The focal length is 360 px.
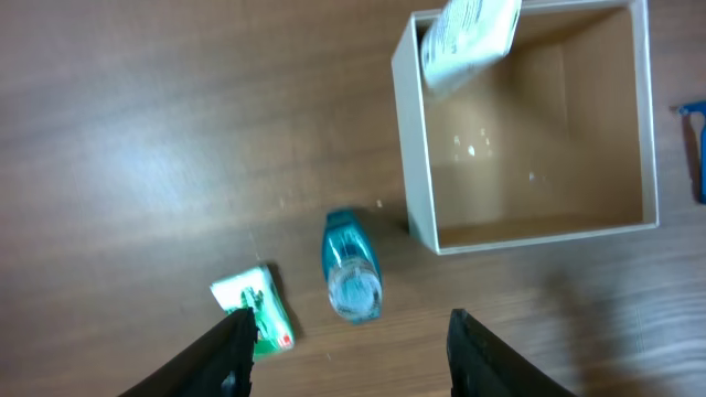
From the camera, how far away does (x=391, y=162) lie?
0.38m

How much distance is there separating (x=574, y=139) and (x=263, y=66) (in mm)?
337

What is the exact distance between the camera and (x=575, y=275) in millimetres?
394

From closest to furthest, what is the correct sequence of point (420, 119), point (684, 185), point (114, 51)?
point (420, 119)
point (114, 51)
point (684, 185)

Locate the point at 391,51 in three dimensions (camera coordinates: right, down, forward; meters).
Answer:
(0.039, -0.155, 0.373)

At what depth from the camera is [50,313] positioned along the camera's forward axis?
15.01 inches

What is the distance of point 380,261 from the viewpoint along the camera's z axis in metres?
0.39

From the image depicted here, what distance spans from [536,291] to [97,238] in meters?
0.48

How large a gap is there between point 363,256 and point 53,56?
0.39 meters

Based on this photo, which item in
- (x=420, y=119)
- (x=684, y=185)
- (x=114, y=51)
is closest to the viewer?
(x=420, y=119)

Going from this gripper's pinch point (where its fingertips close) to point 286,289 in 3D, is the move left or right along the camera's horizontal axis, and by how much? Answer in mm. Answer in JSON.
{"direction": "left", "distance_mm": 72}

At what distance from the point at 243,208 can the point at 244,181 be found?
0.03 m

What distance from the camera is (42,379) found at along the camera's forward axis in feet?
1.26

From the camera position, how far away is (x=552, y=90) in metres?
0.38

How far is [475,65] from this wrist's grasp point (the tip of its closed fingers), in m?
0.18

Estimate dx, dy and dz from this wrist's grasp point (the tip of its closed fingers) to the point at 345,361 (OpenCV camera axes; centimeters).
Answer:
(-0.8, 14.4, 29.7)

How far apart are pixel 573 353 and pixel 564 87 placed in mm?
295

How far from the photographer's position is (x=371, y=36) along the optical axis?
14.63 inches

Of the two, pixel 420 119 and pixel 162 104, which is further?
pixel 162 104

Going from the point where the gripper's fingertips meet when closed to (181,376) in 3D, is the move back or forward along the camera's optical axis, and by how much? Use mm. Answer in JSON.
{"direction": "back", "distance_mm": 35}

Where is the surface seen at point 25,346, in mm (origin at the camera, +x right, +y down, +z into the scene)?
(-354, 159, 383)

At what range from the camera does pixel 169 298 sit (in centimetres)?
38.3

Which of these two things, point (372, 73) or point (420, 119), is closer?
point (420, 119)

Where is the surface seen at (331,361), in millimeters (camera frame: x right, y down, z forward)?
(-25, 178, 392)

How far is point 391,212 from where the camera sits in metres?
0.38

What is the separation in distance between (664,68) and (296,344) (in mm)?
497
